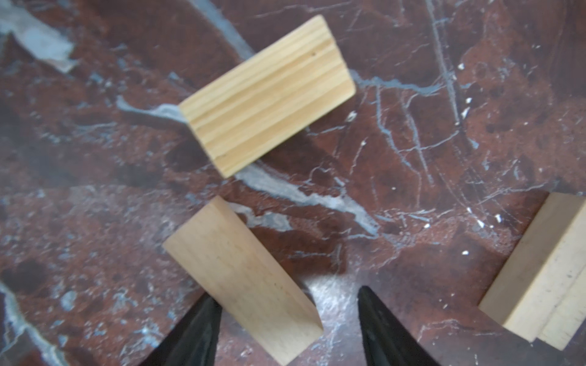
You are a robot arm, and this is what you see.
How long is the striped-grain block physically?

~6.1 centimeters

